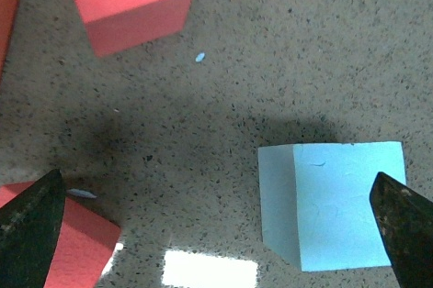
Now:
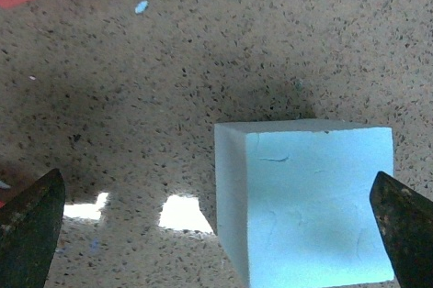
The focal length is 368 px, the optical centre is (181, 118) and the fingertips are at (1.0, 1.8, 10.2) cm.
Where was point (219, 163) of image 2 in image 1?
[263, 178]
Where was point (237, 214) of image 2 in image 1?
[285, 211]
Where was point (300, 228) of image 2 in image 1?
[337, 219]
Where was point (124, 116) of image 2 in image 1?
[187, 141]
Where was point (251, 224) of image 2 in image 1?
[300, 214]
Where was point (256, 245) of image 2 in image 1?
[304, 231]
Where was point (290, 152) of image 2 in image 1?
[326, 159]
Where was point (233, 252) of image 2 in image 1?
[282, 245]
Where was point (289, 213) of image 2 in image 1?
[328, 206]
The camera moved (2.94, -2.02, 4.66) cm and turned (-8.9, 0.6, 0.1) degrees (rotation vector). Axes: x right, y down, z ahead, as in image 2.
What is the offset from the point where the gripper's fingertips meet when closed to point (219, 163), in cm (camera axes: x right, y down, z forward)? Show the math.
Same point in image 1: (263, 178)
Lens distortion: small
Without the rotation = (263, 178) rotated by (8.9, -0.6, -0.1) degrees = (258, 120)
Parallax in y = 120 − 163 = -43 px
Pixels from centre = 120 − 118 = 2 px
Depth = (focal length × move down − pixels from centre × move ahead) / parallax = (368 × (-2.02) − 2 × 4.66) / (-43) = (-743.36 − 9.32) / (-43) = -752.68 / (-43) = 17.5 cm
Right of the camera = (x − centre x) × depth / focal length = (219 − 181) × 17.5 / 368 = 1.8 cm
Down from the camera = (y − centre y) × depth / focal length = (163 − 118) × 17.5 / 368 = 2.1 cm
Offset = (right, down, depth) − fingertips = (1.8, 2.1, 17.5) − (1.0, 1.8, 10.2) = (0.8, 0.3, 7.3) cm
If I closed now, would that point be between the fingertips? no
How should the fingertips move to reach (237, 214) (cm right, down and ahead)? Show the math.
Same point in image 1: (285, 211)
Lens distortion: small
Without the rotation = (285, 211) rotated by (8.9, -0.6, -0.1) degrees = (278, 152)
Parallax in y = 152 − 214 = -62 px
Pixels from centre = 152 − 118 = 34 px
Depth = (focal length × move down − pixels from centre × move ahead) / parallax = (368 × (-2.02) − 34 × 4.66) / (-62) = (-743.36 − 158.44) / (-62) = -901.8 / (-62) = 14.5 cm
Right of the camera = (x − centre x) × depth / focal length = (237 − 181) × 14.5 / 368 = 2.2 cm
Down from the camera = (y − centre y) × depth / focal length = (214 − 118) × 14.5 / 368 = 3.8 cm
Offset = (right, down, depth) − fingertips = (2.2, 3.8, 14.5) − (1.0, 1.8, 10.2) = (1.2, 2.0, 4.3) cm
If I closed now, would that point be between the fingertips? no
